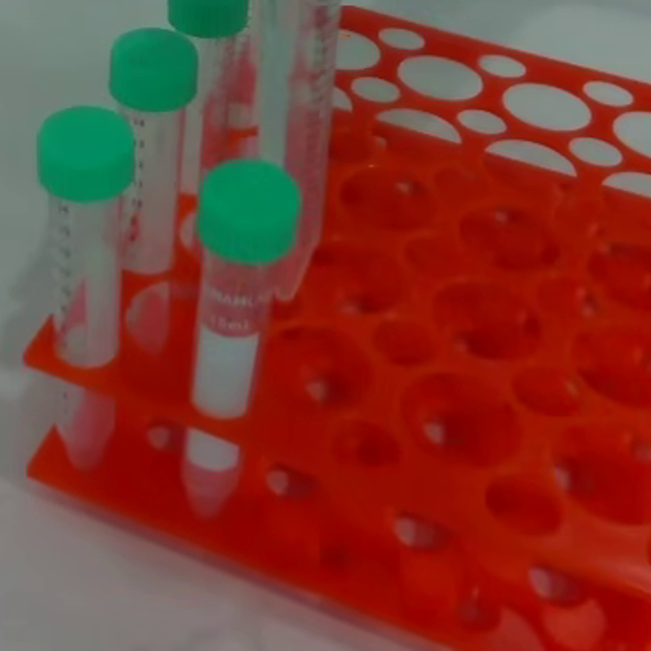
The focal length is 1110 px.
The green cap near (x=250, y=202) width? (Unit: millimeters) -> About 20 millimeters.
